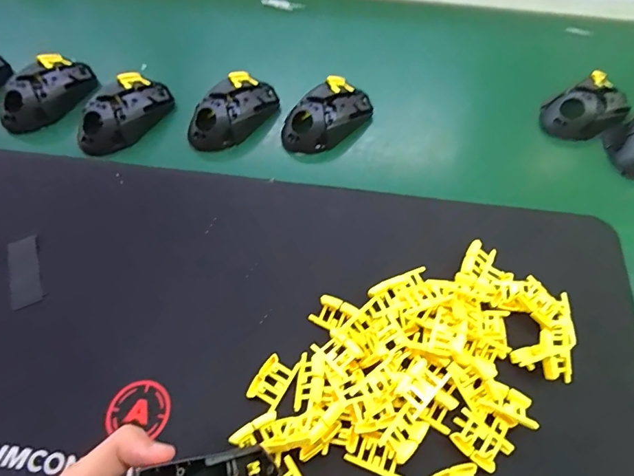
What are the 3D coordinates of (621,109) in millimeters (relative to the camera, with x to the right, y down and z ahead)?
(360, -152, 470)

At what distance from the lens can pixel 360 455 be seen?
0.311 meters

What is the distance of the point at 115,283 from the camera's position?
0.420 metres

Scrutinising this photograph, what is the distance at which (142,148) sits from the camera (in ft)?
1.621

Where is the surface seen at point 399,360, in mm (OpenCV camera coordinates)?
(66, 97, 329)

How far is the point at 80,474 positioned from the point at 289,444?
12.6 centimetres

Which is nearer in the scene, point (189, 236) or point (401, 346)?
point (401, 346)

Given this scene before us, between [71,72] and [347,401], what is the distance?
1.639 ft

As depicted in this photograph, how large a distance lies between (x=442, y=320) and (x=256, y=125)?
30.9 centimetres

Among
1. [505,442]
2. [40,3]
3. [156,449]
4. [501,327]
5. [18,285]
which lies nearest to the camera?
[156,449]

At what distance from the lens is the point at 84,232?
0.430m

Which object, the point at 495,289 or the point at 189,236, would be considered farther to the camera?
the point at 189,236

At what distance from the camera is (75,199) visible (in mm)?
446

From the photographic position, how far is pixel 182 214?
441 mm

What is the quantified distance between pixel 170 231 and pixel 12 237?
144 mm

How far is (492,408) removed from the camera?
0.310 metres

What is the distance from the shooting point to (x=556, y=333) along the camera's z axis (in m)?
0.333

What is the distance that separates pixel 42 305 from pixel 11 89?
270 mm

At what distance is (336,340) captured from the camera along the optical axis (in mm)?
348

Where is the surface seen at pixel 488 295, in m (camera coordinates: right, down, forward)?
(0.148, 0.049, 0.352)

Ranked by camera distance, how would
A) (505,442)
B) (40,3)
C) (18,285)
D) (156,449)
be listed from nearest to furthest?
1. (156,449)
2. (505,442)
3. (18,285)
4. (40,3)

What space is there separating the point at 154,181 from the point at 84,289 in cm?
12.2

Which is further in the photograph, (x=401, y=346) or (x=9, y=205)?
(x=9, y=205)
